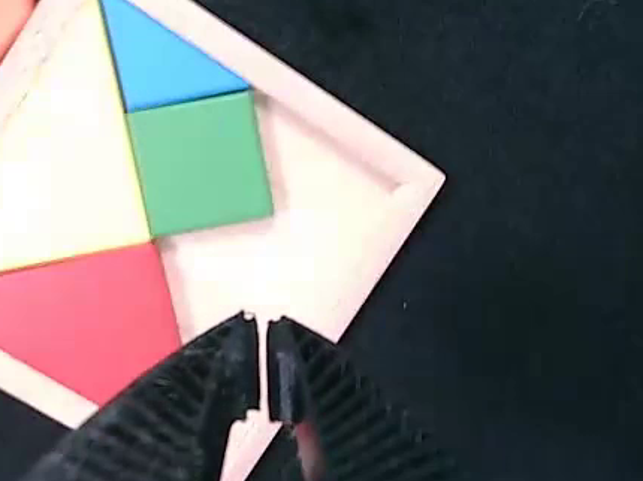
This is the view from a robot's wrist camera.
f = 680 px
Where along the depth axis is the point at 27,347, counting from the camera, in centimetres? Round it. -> Somewhere near 19 cm.
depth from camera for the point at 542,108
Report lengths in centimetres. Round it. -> It's 21 cm away.
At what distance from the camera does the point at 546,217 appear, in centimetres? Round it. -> It's roughly 21 cm from the lens.
